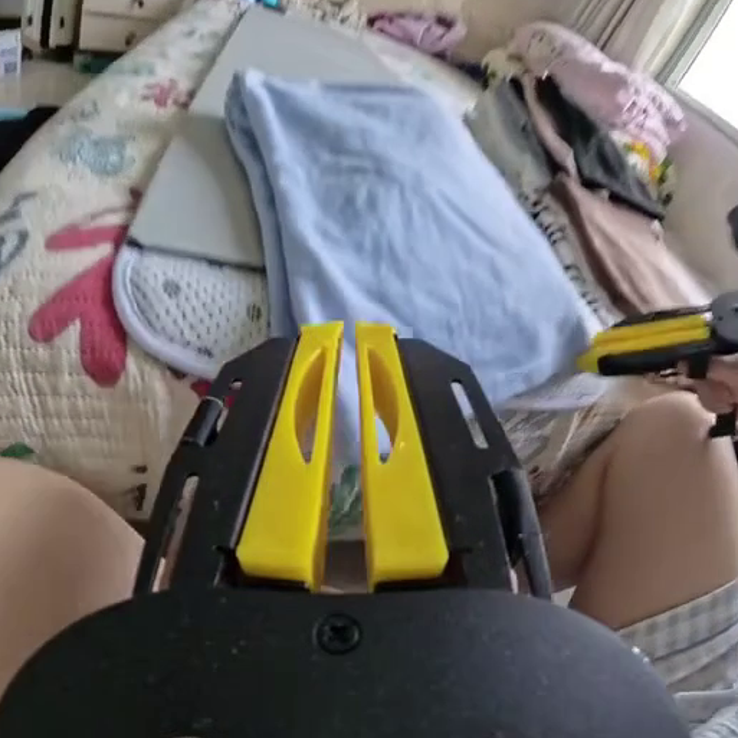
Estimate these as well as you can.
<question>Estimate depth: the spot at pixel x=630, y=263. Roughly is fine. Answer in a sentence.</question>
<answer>The estimated depth of the spot at pixel x=630, y=263 from the camera is 25 in.</answer>
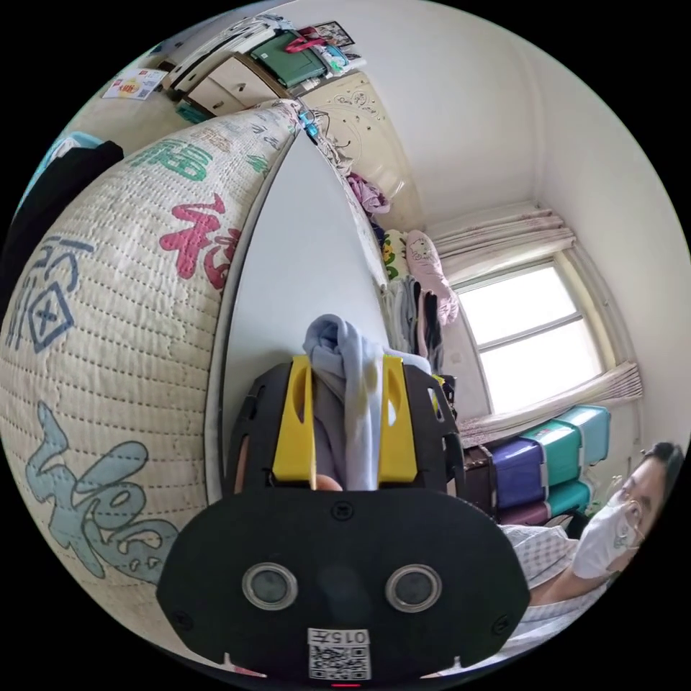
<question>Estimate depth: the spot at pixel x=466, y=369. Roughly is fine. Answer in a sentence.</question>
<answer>The estimated depth of the spot at pixel x=466, y=369 from the camera is 73 in.</answer>
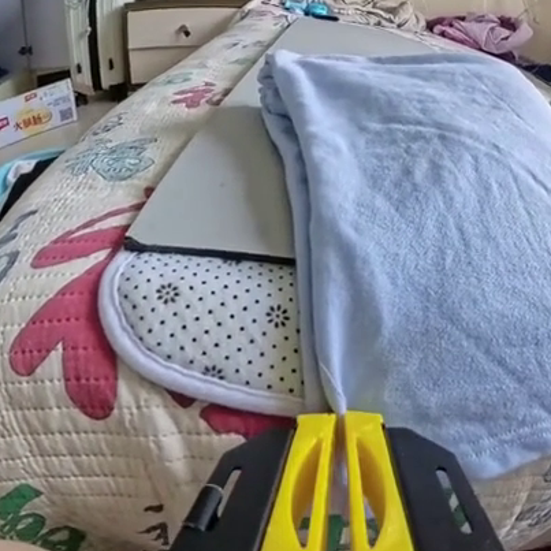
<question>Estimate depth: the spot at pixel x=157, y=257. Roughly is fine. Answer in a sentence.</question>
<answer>The estimated depth of the spot at pixel x=157, y=257 from the camera is 9 in.</answer>
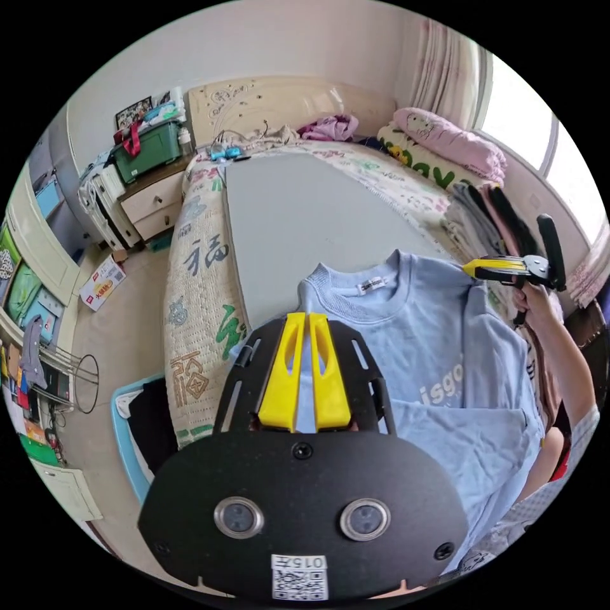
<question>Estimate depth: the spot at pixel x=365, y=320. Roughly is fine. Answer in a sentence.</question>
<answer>The estimated depth of the spot at pixel x=365, y=320 from the camera is 11 in.</answer>
